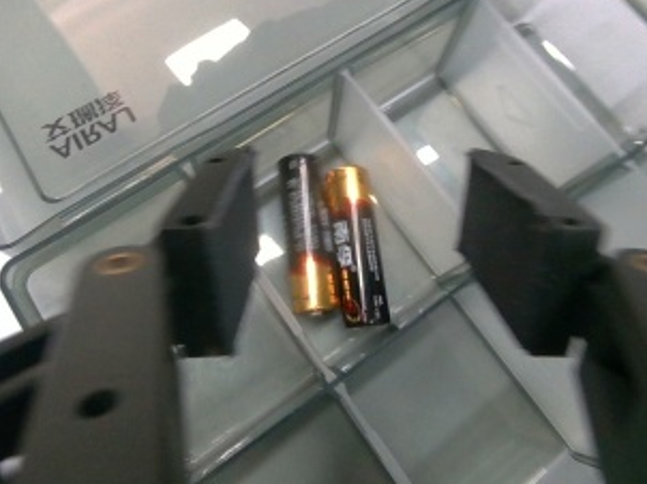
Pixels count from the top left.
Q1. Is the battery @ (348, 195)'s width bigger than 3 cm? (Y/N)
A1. N

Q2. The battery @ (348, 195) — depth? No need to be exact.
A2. Roughly 14 cm

